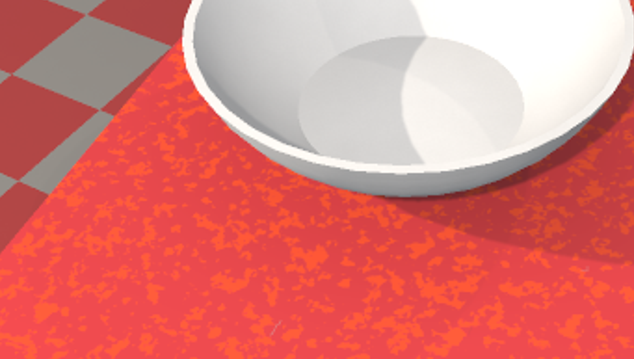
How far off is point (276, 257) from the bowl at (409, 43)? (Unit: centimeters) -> 9.7 centimeters
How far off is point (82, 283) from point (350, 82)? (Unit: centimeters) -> 10.5 centimeters
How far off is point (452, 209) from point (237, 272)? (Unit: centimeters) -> 6.3 centimeters
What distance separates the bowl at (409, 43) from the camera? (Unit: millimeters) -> 407 millimeters
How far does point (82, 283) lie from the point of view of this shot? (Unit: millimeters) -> 347 millimeters
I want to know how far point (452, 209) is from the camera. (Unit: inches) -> 14.0 inches
